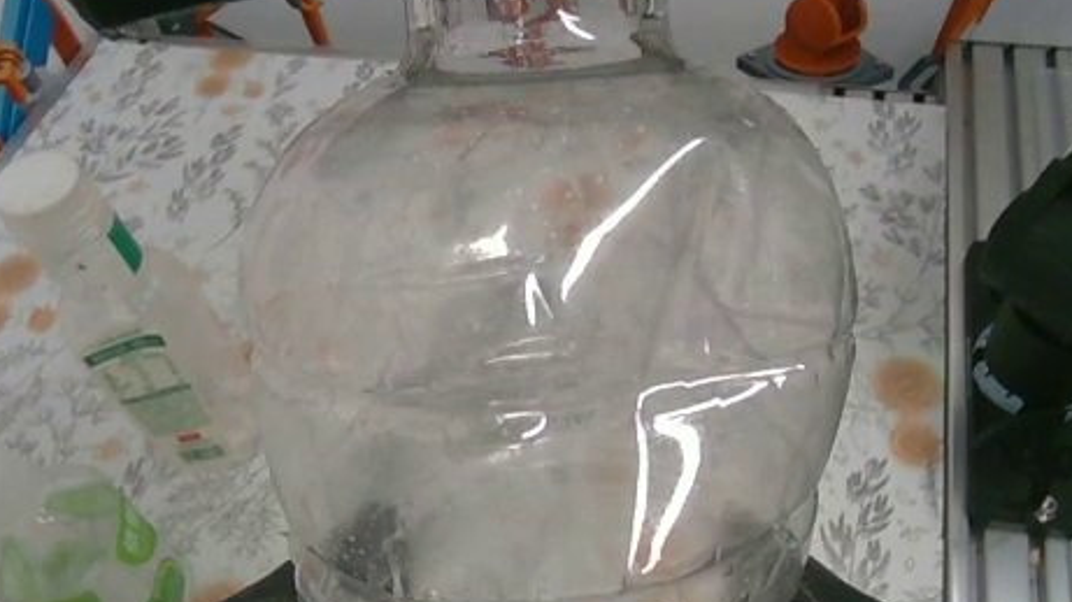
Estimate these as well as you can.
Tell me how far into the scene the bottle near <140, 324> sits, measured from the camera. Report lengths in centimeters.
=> Somewhere near 44.1cm.
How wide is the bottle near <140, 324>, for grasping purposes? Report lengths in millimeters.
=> 64mm or so.
